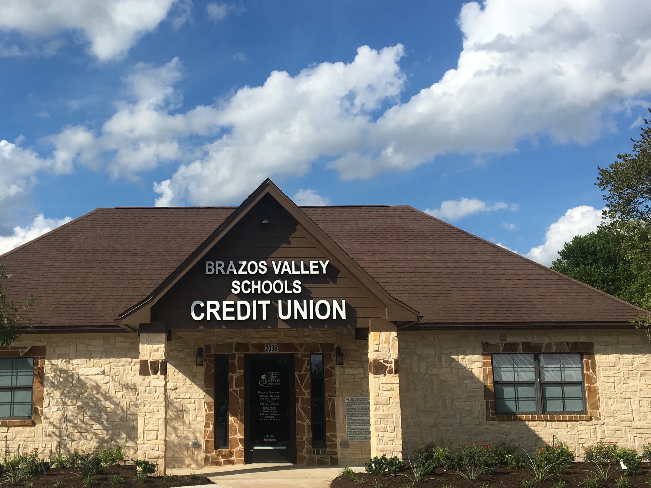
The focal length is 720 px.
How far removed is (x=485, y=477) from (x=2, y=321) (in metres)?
9.66

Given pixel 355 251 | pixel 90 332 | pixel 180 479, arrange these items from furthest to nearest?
pixel 355 251 > pixel 90 332 > pixel 180 479

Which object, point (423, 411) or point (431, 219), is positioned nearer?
point (423, 411)

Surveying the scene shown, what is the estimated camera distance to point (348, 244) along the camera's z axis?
820 inches

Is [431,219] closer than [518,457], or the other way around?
[518,457]

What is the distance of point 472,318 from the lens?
17340mm

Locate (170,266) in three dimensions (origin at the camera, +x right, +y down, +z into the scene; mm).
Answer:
(-4206, 630, 19173)

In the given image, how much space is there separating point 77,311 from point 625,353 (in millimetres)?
13154

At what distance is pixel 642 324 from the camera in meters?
17.3

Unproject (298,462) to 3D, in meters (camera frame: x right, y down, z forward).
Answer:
(-0.67, 5.14, 17.02)

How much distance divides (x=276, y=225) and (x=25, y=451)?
7644 mm

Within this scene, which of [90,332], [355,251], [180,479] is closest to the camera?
[180,479]

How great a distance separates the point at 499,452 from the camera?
1532 cm

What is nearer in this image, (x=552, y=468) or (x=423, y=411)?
(x=552, y=468)

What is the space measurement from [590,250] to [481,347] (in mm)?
34411

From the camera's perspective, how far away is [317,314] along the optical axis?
14.8 m

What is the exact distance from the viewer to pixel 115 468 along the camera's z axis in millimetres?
14939

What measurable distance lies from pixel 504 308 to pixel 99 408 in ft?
32.5

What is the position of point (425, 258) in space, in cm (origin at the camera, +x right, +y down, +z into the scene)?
(277, 39, 2061)

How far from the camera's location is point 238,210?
1515 centimetres

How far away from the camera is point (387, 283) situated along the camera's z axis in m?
18.8

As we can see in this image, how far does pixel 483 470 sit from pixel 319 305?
4326mm

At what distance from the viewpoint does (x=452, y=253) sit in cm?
2103
